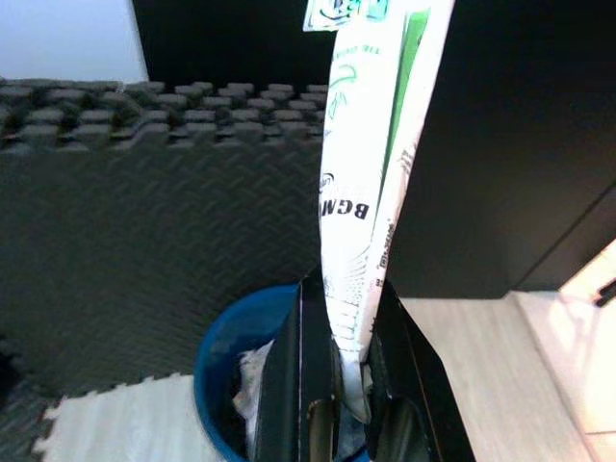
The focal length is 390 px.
Between the spot at [584, 359] and the spot at [200, 191], the one lying at greater depth is the spot at [584, 359].
The spot at [171, 152] and the spot at [129, 218] sit about 11.9 cm from each other.
The distance from the camera to the spot at [603, 397] comes out to 92.0 cm.
The spot at [121, 135] and the spot at [584, 359] sit about 114.5 cm from each other.
